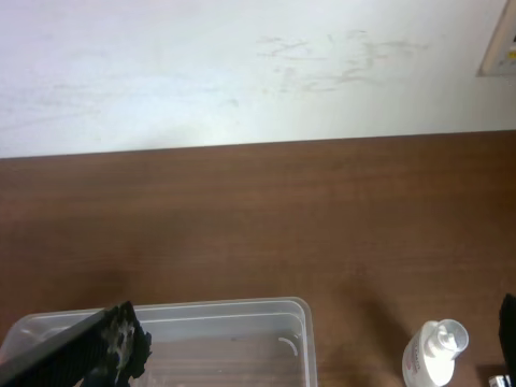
<question>What movement along the gripper's own three axes takes its tips to the container @ x=239, y=342?</question>
<answer>Left: 8.5 centimeters, down: 28.9 centimeters, forward: 25.4 centimeters</answer>
<question>how far do my fingers have to go to hit the white bottle, each way</question>
<answer>Right: 12.3 centimeters, down: 19.0 centimeters, forward: 16.3 centimeters</answer>
